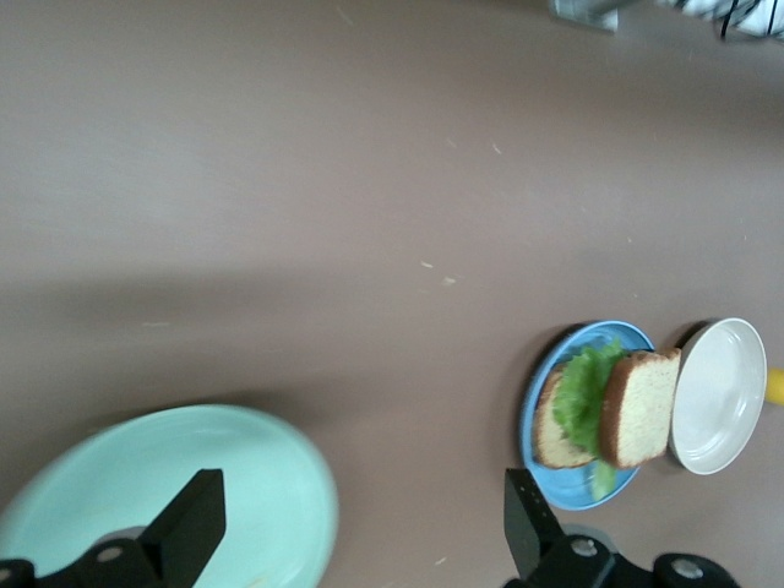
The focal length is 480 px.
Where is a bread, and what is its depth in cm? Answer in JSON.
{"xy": [638, 403], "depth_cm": 44.3}
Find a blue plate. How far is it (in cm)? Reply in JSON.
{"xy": [565, 489], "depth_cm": 49.0}
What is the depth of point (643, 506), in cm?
57.6
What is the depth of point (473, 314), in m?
0.416
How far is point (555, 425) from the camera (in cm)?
43.2
